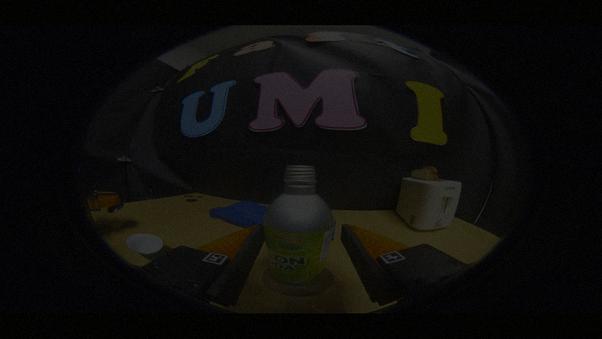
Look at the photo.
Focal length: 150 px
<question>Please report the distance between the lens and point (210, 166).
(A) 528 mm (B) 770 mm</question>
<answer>(A)</answer>
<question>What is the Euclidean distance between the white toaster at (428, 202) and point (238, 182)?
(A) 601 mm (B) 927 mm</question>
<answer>(A)</answer>
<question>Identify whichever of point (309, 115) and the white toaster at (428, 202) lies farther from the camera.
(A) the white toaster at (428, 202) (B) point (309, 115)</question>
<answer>(B)</answer>
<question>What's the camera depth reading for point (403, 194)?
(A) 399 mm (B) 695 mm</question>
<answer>(A)</answer>
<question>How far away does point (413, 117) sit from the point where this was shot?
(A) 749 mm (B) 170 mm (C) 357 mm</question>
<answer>(C)</answer>
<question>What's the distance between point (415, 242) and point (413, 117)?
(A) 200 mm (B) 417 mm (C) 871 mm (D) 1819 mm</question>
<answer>(B)</answer>
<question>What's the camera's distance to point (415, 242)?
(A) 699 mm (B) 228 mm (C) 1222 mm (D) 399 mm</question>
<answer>(B)</answer>
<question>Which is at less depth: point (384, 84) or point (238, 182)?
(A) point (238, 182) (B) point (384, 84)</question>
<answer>(B)</answer>
